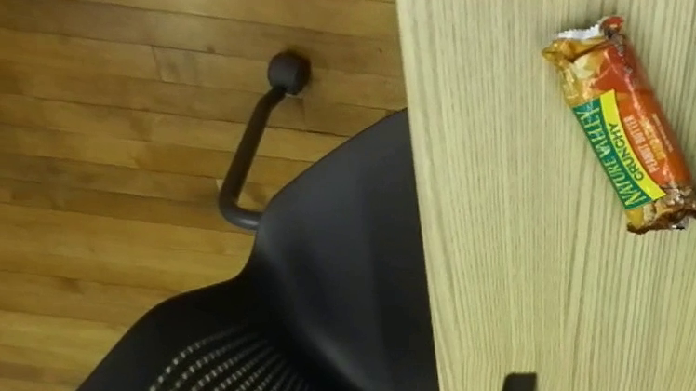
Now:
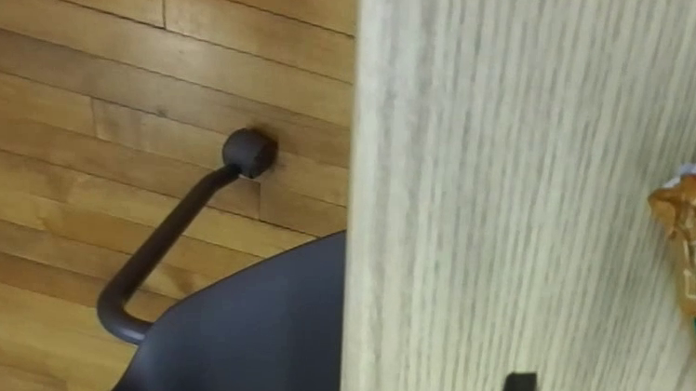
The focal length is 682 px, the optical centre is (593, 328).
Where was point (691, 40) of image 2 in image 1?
out of view
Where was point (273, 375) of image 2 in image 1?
[355, 238]
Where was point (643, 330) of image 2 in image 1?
[560, 124]
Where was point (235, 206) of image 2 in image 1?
[286, 121]
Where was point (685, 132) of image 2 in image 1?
[553, 17]
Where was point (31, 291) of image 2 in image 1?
[138, 222]
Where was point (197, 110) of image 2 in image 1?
[238, 42]
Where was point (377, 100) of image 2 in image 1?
[409, 25]
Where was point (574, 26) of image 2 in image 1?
out of view
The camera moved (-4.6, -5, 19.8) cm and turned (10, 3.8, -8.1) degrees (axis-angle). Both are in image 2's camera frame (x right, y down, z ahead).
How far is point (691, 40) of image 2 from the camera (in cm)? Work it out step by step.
In image 1: out of view, so can't triangulate
Depth by eye ≈ 15.5 cm
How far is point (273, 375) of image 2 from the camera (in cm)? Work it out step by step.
In image 1: (355, 238)
Lens distortion: small
Without the rotation = (355, 238) rotated by (-10, -3.8, 8.1) degrees = (313, 320)
Disparity in y = 320 − 375 = -55 px
Pixels from centre = 320 − 328 = -8 px
Depth = (focal length × move down − pixels from centre × move ahead) / disparity = (682 × (-5) − (-8) × 19.8) / (-55) = (-3410 − (-158.4)) / (-55) = -3251.6 / (-55) = 59.1 cm
